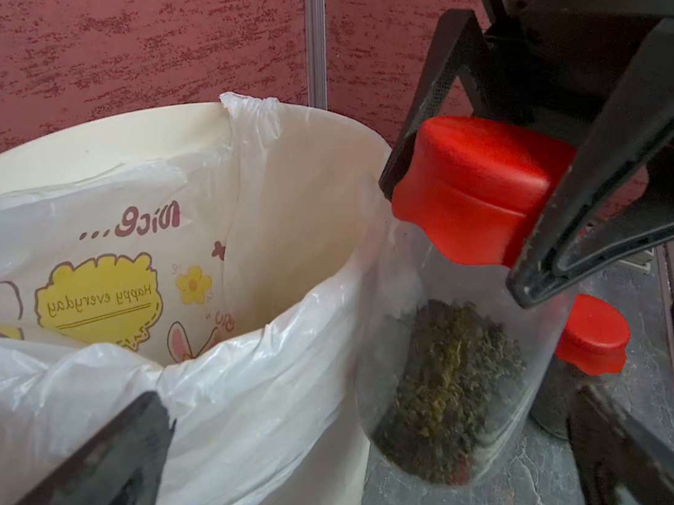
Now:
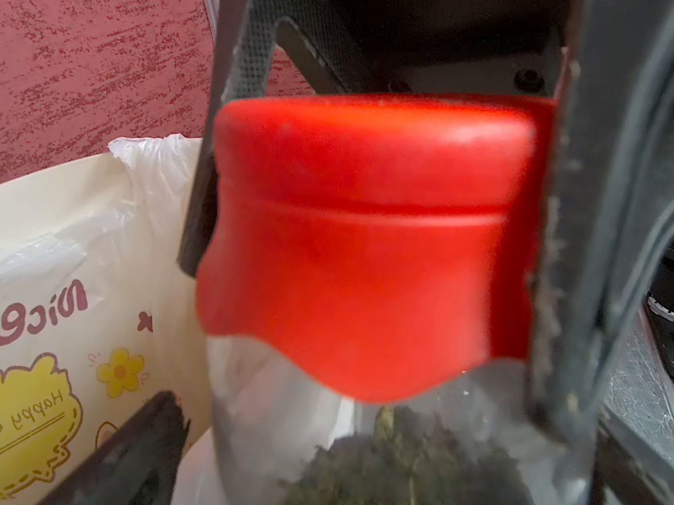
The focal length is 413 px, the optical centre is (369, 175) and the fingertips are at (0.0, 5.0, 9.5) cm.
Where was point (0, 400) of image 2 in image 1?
[111, 278]
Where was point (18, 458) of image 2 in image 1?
[116, 326]
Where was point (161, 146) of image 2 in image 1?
[260, 105]
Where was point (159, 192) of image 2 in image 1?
[252, 142]
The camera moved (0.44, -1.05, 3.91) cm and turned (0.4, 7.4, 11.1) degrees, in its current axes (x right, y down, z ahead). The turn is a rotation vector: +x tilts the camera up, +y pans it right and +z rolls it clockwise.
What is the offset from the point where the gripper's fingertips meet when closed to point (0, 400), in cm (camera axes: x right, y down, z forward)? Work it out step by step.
In image 1: (111, 278)
Lens distortion: small
Corrected for the turn = (111, 278) rotated by (-0.4, -7.4, -11.1) degrees = (58, 349)
Parallax in x = 58 - 0 = 58 px
Pixels from centre = 58 - 369 = -311 px
Depth = (focal length · move right - pixels from centre · move ahead) / parallax = (413 · 0.44 - (-311) · 3.91) / 58 = (181.72 - (-1216.01)) / 58 = 1397.73 / 58 = 24.1 cm
Right of the camera ≈ -21.6 cm
Down from the camera ≈ 12.4 cm
From the fingertips = (right, down, depth) - fingertips = (-21.6, 12.4, 24.1) - (0.0, 5.0, 9.5) = (-21.6, 7.4, 14.6) cm
Between the fingers? no
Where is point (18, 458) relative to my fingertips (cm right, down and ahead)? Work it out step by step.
In image 1: (116, 326)
Lens distortion: small, but non-square pixels can throw off triangulation
Estimated depth ≈ 23.7 cm
Right of the camera ≈ -20.2 cm
Down from the camera ≈ 15.3 cm
From the fingertips = (right, down, depth) - fingertips = (-20.2, 15.3, 23.7) - (0.0, 5.0, 9.5) = (-20.2, 10.3, 14.2) cm
Between the fingers? no
